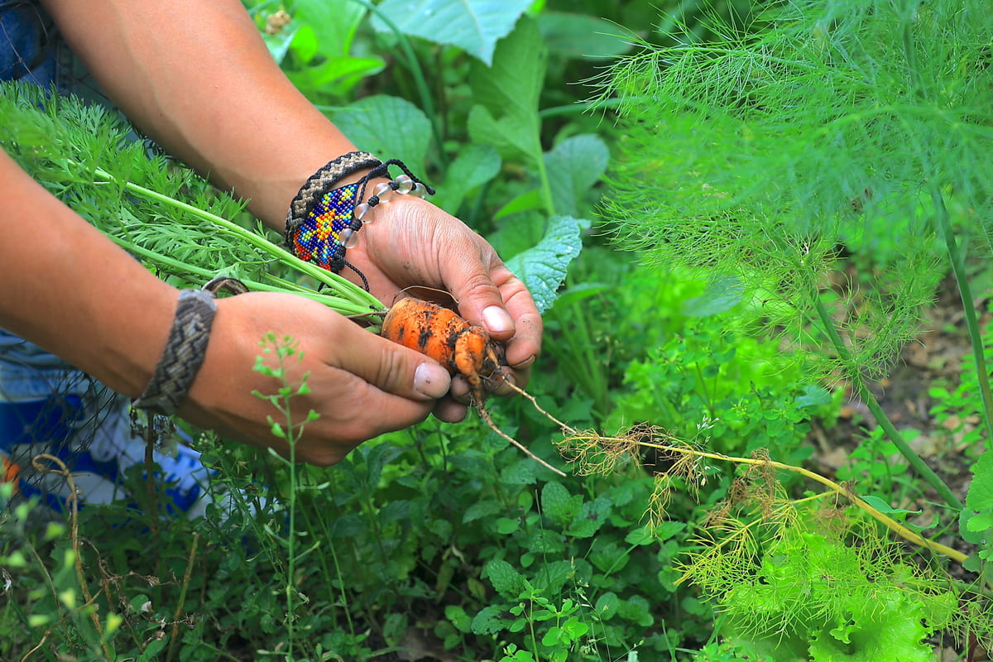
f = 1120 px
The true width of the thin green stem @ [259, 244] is 0.6 centimeters.
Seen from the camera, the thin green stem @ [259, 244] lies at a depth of 60.3 centimeters.
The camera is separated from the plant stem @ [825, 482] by 54.3 centimeters.
